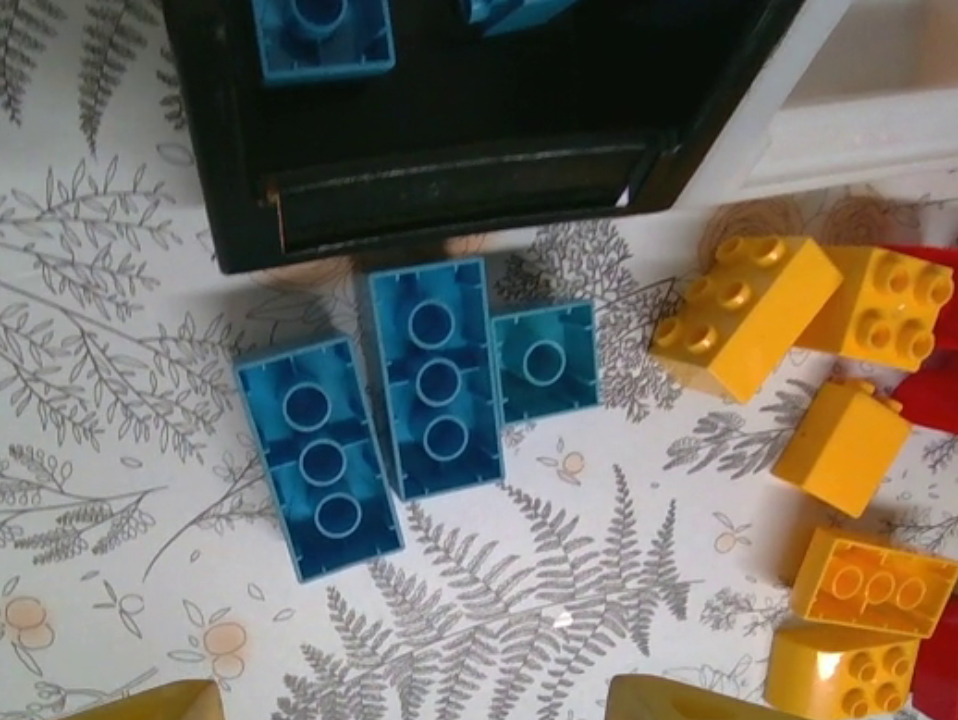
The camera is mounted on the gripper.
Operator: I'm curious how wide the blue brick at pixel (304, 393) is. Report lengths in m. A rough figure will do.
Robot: 0.03 meters
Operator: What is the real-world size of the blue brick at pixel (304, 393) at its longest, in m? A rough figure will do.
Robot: 0.06 meters
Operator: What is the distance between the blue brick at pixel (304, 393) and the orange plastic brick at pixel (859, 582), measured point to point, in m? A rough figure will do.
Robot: 0.21 meters
